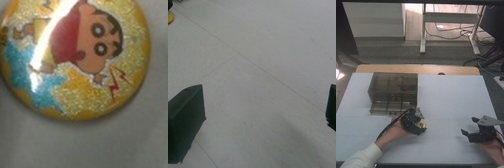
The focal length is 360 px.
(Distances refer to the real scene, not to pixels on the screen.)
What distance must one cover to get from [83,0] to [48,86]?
2.7 centimetres

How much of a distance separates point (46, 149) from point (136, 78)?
3.2 cm

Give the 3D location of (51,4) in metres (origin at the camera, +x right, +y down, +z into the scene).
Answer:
(-0.009, -0.023, 0.101)

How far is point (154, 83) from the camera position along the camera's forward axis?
0.107 meters

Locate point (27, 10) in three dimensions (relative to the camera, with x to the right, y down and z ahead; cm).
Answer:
(-1.6, -2.1, 10.1)

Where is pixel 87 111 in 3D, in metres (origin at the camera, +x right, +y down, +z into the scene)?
(0.001, 0.007, 0.099)

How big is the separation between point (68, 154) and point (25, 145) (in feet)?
0.040

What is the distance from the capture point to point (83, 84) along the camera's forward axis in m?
0.098

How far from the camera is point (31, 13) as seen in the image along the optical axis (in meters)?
0.101

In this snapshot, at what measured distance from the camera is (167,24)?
0.109 metres

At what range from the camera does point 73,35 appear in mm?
100

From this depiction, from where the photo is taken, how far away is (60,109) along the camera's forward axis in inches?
3.86

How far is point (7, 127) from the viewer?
0.102m

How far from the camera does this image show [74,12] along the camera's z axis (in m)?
0.101

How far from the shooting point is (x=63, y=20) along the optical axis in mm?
101
